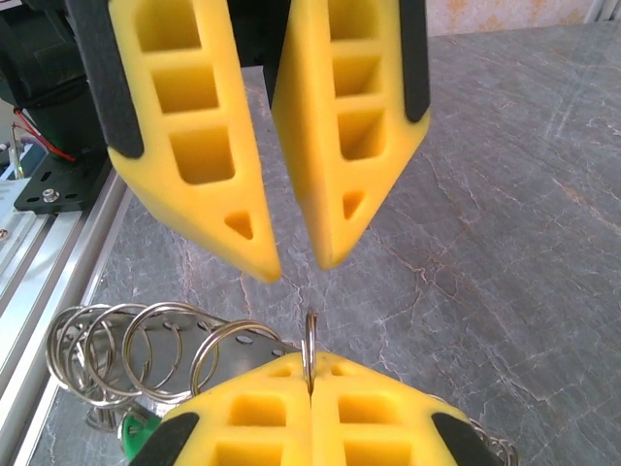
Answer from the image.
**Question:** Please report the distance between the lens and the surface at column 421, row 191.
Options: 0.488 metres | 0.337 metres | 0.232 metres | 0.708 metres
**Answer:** 0.337 metres

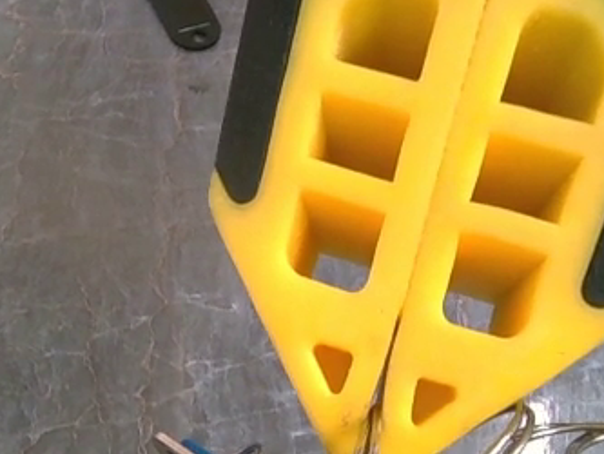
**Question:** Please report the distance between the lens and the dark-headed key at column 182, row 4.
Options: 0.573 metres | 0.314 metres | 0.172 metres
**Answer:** 0.314 metres

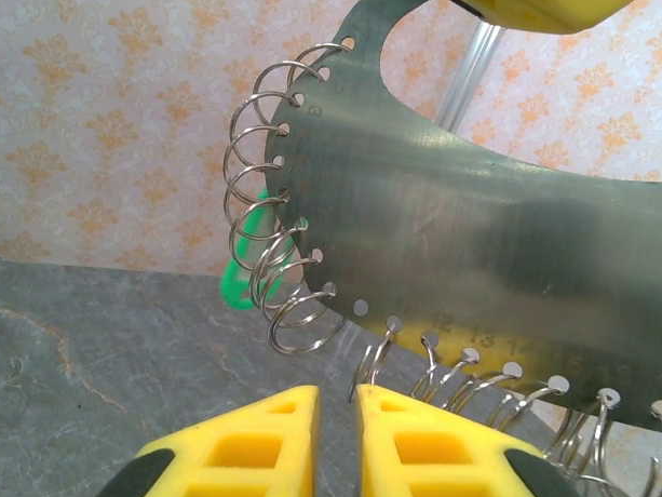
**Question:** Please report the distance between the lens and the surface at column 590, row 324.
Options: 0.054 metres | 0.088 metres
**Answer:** 0.088 metres

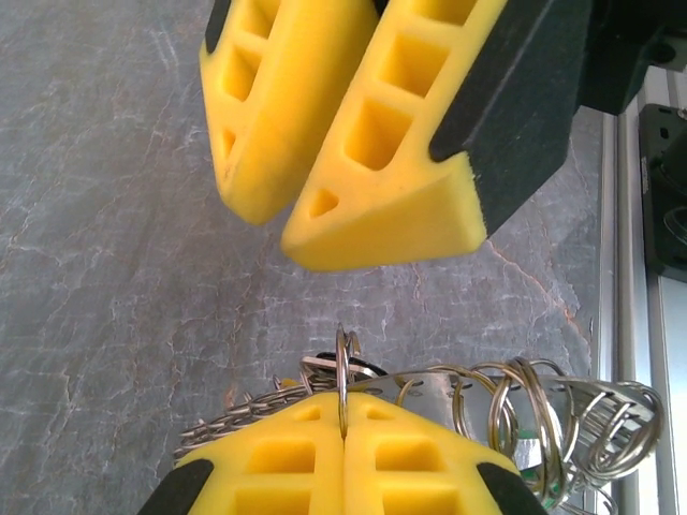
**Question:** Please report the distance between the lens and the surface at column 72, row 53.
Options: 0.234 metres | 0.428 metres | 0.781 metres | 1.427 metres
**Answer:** 0.428 metres

